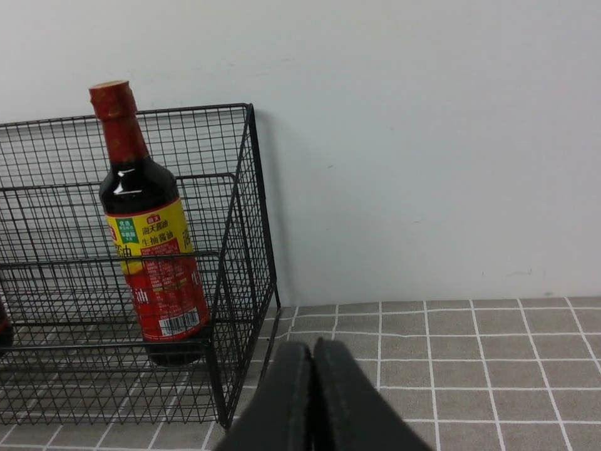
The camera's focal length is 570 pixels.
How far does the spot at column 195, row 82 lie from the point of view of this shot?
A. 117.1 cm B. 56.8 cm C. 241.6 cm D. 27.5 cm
B
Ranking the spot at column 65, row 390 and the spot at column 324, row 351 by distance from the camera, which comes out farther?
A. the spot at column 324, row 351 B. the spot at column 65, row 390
B
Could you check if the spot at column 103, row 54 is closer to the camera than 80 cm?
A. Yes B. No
A
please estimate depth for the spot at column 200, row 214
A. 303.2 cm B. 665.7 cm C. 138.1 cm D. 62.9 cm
D
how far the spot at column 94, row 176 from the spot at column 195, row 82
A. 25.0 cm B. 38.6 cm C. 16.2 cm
C
